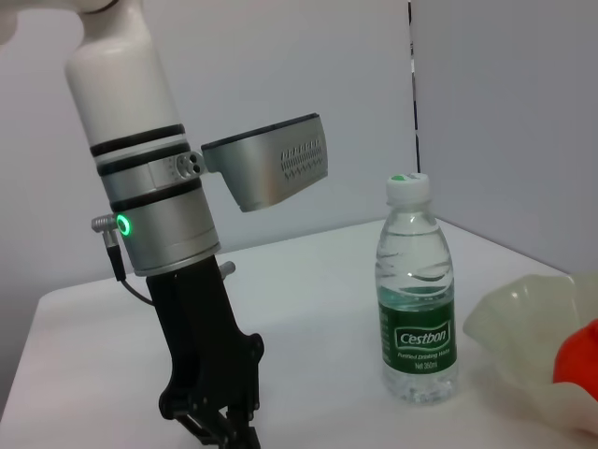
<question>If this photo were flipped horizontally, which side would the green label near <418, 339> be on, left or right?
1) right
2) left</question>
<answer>2</answer>
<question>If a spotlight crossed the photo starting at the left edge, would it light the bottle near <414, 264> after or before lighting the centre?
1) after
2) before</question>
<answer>1</answer>
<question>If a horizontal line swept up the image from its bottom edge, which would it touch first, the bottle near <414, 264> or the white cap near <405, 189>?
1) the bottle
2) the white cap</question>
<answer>1</answer>
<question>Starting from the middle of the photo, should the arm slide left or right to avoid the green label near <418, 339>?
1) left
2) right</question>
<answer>1</answer>
